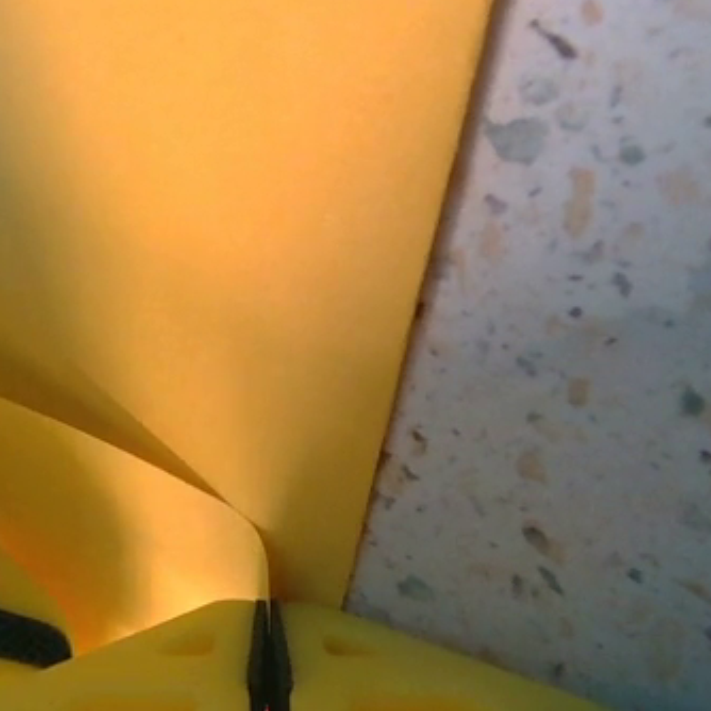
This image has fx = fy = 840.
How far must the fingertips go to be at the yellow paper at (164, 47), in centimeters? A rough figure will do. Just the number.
6
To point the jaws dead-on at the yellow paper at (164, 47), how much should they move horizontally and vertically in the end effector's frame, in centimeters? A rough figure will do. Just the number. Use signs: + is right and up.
(-1, 6)
